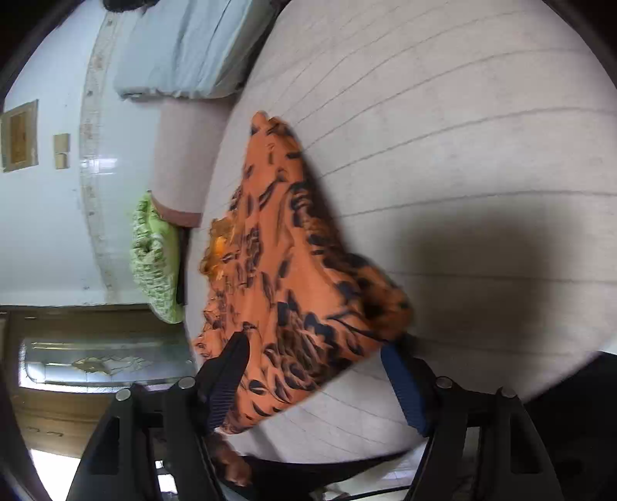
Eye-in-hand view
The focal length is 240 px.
How far back from the lens is point [412, 420]? Reply in plain English. 0.066 metres from the camera.
Estimate the true distance between point [412, 420] and point [358, 390]. Reply in plain English. I'd say 0.086 metres.
Compare the depth of point [262, 195] and point [286, 438]; which is closer to the camera? Reply in plain English. Point [262, 195].
What is the Euclidean distance between point [191, 265] and point [296, 146]? Reply in plain English. Best guess: 0.748 metres.
Find the distance between point [444, 293] and the camera. Reply in plain English. 0.101 metres.
How far does the camera sit from point [296, 146]? Reply in plain English. I'd estimate 0.191 metres.
